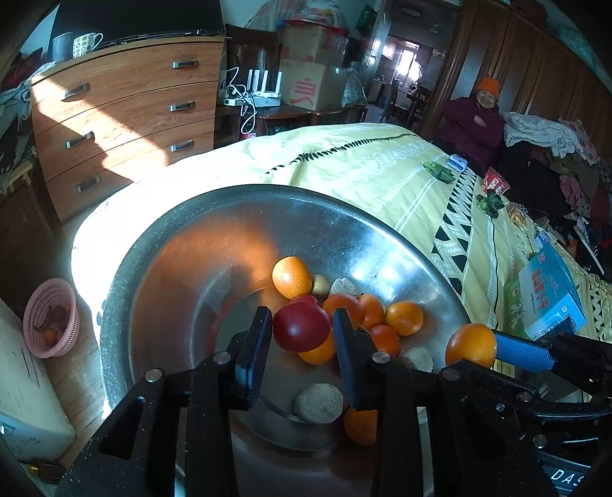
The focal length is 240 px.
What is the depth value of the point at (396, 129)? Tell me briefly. Its depth is about 945 millimetres.
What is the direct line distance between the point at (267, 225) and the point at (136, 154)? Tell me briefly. That's roughly 830 millimetres.
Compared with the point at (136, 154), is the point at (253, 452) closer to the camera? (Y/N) Y
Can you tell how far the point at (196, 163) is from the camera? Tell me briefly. 350 millimetres from the camera.
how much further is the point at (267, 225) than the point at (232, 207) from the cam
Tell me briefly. I'd say 33 millimetres.
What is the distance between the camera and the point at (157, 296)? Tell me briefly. It's roughly 113 millimetres from the lens.
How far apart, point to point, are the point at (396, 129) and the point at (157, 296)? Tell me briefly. About 1160 millimetres apart.
